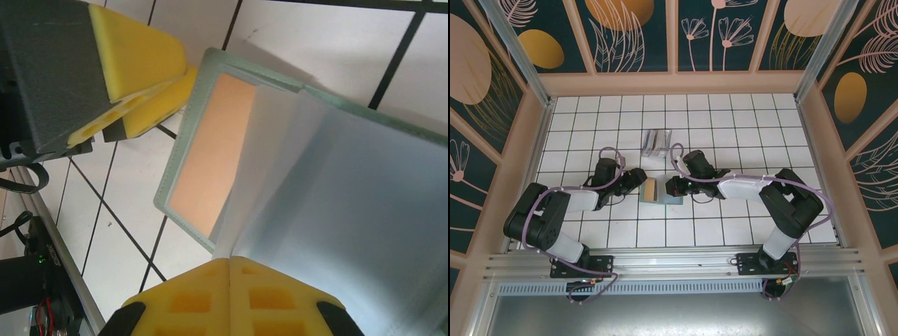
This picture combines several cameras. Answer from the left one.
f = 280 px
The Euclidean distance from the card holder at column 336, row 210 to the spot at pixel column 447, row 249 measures 0.040 m.
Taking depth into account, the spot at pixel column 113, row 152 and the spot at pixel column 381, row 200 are 0.235 m apart.
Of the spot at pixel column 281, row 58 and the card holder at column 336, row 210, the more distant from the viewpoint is the spot at pixel column 281, row 58.
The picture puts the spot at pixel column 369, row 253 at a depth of 0.114 m.
